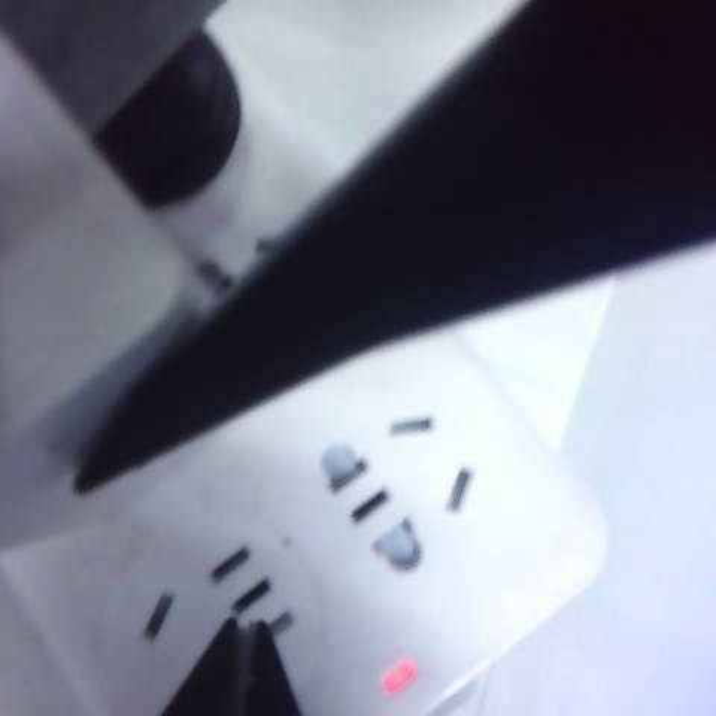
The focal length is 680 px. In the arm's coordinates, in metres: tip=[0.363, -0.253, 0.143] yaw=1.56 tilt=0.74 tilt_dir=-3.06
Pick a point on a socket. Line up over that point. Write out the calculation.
Socket: pixel (448, 509)
Where the gripper would land: (283, 593)
Offset right in the picture ≈ 0.035 m
Offset up in the picture ≈ 0.018 m
Picture right, in the arm's axes = (cos(yaw), sin(yaw)) = (cos(1.56), sin(1.56)) = (0.011, 1.000)
Picture up, in the arm's axes = (-sin(yaw), cos(yaw)) = (-1.000, 0.011)
Move = offset right · picture right + offset up · picture up = 0.035 · (0.011, 1.000) + 0.018 · (-1.000, 0.011) = (-0.018, 0.035) m
Goal = tip + move = (0.363, -0.253) + (-0.018, 0.035) = (0.345, -0.218) m
Distance to move = √((-0.018)² + 0.035²) = 0.039 m
Already lined up (within 0.02 m)? 0.039 ≥ 0.02, so no
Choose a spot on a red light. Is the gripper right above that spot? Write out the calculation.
Red light: pixel (399, 676)
Where the gripper would land: (283, 593)
Offset right in the picture ≈ 0.024 m
Offset up in the picture ≈ -0.016 m
Picture right, in the arm's axes = (cos(yaw), sin(yaw)) = (cos(1.56), sin(1.56)) = (0.011, 1.000)
Picture up, in the arm's axes = (-sin(yaw), cos(yaw)) = (-1.000, 0.011)
Move = offset right · picture right + offset up · picture up = 0.024 · (0.011, 1.000) + (-0.016) · (-1.000, 0.011) = (0.016, 0.024) m
Goal = tip + move = (0.363, -0.253) + (0.016, 0.024) = (0.379, -0.229) m
Distance to move = √(0.016² + 0.024²) = 0.029 m
Lined up (within 0.02 m)? 0.029 ≥ 0.02, so no
